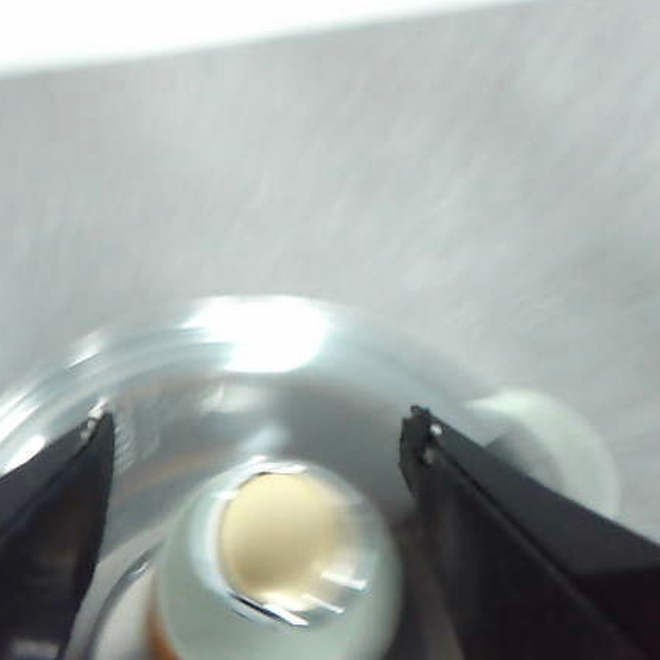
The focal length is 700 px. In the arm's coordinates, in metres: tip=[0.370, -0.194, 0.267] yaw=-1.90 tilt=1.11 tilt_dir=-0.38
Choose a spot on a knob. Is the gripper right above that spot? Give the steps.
Knob: pixel (279, 538)
Where the gripper would land: (240, 565)
Gap right in the image ~ 0.009 m
Gap up in the image ~ 0.006 m
Image right, in the arm's axes = (cos(yaw), sin(yaw)) = (cos(-1.90), sin(-1.90)) = (-0.323, -0.946)
Image up, in the arm's axes = (-sin(yaw), cos(yaw)) = (0.946, -0.323)
Move = gap right * image right + gap up * image up = 0.009 * (-0.323, -0.946) + 0.006 * (0.946, -0.323) = (0.003, -0.010) m
Goal = tip + move = (0.370, -0.194) + (0.003, -0.010) = (0.373, -0.204) m
Distance to move = sqrt(0.003**2 + (-0.010)**2) = 0.010 m
Lined up (within 0.02 m)? 0.010 < 0.02, so yes
